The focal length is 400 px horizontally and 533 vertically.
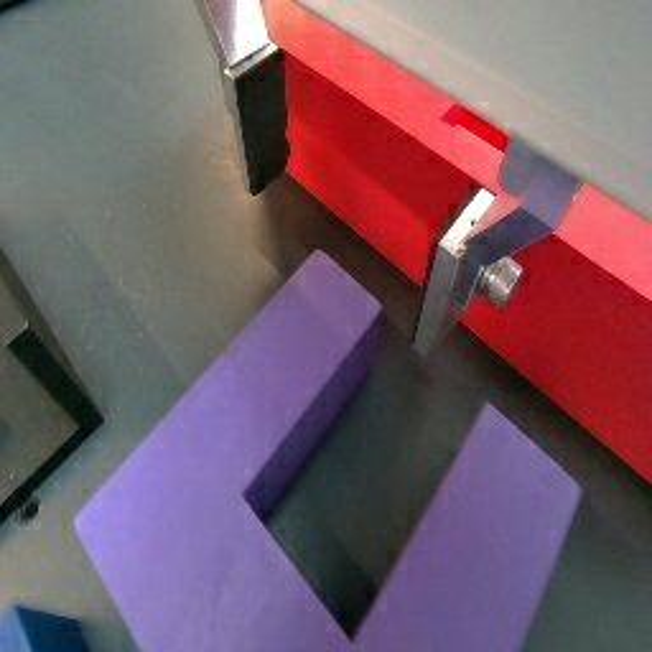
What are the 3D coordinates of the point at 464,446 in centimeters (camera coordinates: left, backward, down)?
(-4.2, -11.5, 2.6)

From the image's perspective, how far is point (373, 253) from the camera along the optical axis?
186 millimetres

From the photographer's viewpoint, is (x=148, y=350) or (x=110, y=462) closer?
(x=110, y=462)

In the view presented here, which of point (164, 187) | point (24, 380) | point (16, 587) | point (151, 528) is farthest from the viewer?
point (164, 187)

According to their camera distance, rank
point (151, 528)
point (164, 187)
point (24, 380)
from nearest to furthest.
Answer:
point (151, 528) < point (24, 380) < point (164, 187)

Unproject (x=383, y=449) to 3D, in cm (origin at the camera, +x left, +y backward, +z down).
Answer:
(-2.4, -14.6, 3.4)

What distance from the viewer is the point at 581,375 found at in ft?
0.440

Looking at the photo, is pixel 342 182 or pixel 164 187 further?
pixel 164 187

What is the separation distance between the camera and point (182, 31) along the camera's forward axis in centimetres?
27.0

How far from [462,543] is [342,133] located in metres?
0.121

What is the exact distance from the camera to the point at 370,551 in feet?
0.429

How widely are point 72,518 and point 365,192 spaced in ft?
0.470

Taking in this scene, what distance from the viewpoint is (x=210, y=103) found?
236mm

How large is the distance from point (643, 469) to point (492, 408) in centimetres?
6.2

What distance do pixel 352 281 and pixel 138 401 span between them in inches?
3.52

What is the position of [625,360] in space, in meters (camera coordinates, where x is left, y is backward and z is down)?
(-0.094, -0.120, 0.008)

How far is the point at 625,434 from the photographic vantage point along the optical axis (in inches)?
5.22

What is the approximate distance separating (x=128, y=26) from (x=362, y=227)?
216mm

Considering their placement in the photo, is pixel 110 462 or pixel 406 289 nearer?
pixel 110 462

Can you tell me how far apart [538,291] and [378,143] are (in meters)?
0.069

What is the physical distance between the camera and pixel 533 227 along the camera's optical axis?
0.304 ft

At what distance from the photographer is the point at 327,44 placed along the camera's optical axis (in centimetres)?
16.3

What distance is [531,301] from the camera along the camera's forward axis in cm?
13.5
